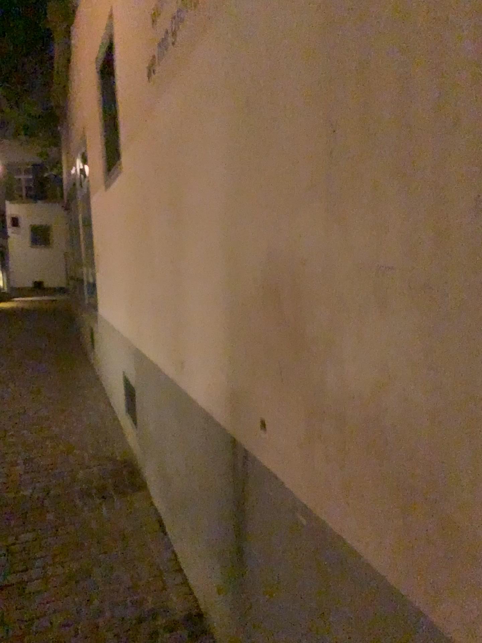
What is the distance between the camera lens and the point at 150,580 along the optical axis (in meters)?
2.50

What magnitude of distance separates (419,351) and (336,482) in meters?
0.41

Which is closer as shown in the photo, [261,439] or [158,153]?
[261,439]

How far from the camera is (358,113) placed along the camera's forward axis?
3.06 feet

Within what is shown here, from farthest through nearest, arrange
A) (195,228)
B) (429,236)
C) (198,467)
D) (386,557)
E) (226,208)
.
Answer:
1. (198,467)
2. (195,228)
3. (226,208)
4. (386,557)
5. (429,236)

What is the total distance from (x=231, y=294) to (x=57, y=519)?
2.17 m

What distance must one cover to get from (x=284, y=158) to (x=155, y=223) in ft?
5.36

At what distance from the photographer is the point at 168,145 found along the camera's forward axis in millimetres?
2400

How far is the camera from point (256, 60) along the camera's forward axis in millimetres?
1378

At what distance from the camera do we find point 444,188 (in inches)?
29.4

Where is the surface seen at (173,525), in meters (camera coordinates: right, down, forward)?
(-0.35, 1.11, 2.84)

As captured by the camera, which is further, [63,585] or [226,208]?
[63,585]

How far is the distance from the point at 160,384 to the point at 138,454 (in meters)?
1.38

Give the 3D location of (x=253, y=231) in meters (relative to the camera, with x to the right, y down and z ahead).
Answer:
(0.04, -0.23, 1.46)

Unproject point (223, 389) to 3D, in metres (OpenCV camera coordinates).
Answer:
(-0.06, 0.25, 1.83)

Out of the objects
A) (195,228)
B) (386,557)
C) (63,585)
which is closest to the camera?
(386,557)

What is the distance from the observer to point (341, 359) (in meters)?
1.04

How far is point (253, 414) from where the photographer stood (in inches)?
61.5

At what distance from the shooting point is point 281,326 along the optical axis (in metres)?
1.32

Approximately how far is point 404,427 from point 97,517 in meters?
2.69

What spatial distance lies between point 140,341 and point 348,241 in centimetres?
272

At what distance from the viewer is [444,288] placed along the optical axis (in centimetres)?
75

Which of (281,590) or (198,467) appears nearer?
(281,590)
